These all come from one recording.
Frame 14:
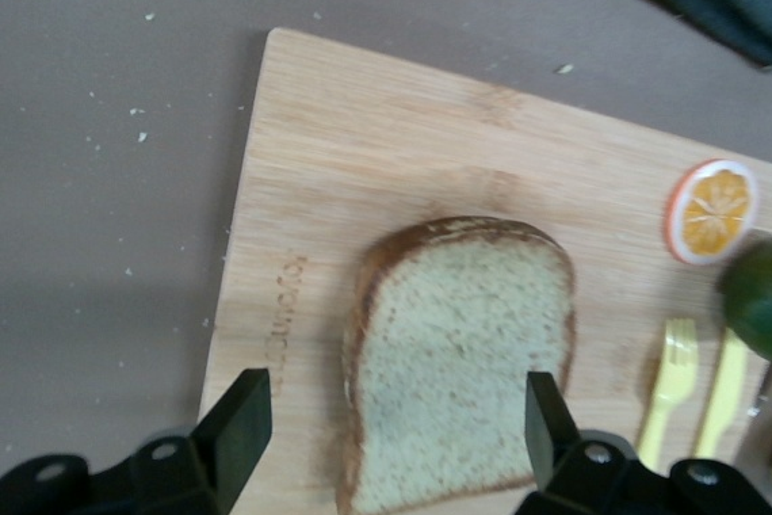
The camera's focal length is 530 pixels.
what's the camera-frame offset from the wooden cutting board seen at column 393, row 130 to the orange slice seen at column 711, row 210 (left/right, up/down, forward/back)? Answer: 6.4 in right, 1.3 in down and 2.2 in forward.
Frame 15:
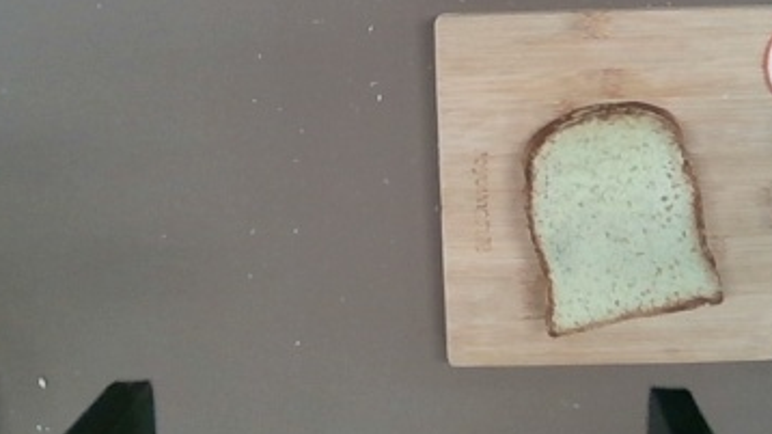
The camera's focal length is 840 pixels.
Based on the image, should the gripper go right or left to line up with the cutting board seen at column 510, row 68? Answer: Right.
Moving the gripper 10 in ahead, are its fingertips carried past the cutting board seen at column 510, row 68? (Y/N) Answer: N.
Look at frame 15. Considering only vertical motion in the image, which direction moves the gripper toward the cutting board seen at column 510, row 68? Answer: Up.
